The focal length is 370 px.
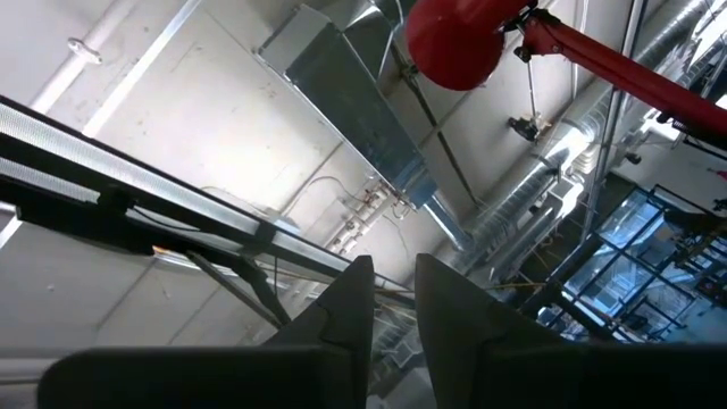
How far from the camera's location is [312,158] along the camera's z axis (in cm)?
257.6

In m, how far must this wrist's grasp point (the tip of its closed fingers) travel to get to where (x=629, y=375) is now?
0.075

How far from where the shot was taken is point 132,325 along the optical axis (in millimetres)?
2745

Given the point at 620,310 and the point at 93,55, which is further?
the point at 620,310

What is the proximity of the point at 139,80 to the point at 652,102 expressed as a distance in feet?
6.224

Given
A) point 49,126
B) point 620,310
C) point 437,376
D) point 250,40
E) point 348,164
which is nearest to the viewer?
point 437,376

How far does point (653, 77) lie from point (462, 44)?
17.0cm

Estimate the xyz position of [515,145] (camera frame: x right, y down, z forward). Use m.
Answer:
(1.893, -0.744, 4.502)

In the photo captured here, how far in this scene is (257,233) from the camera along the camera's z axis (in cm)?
181.1

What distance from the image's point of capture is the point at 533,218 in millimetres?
5245

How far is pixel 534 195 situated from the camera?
4.950m

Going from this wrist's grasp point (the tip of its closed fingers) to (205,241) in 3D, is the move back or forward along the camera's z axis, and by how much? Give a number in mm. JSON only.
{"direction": "forward", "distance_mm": 852}

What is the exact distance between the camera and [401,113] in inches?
115.37

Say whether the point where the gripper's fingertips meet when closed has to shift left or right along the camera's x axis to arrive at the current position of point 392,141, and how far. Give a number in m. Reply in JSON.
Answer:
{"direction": "right", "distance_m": 0.206}

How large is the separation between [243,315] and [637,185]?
18.968 ft

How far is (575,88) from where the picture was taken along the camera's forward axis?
4.519 meters

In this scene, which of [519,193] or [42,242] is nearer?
[42,242]

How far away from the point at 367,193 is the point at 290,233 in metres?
1.395

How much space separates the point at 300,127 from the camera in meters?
2.353

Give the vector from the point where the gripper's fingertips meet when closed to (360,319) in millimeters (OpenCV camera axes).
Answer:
(-11, 2, -41)

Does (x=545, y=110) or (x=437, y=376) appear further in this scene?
(x=545, y=110)

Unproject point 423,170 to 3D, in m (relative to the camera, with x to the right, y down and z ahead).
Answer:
(0.504, -0.289, 2.977)

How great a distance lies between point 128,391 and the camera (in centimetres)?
3.5

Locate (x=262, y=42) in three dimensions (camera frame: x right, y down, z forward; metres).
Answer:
(-0.501, -0.844, 1.888)

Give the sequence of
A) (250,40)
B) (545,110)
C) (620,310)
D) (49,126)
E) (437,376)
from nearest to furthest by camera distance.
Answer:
(437,376) → (49,126) → (250,40) → (545,110) → (620,310)

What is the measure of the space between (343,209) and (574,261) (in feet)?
15.099

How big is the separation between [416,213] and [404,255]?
618 millimetres
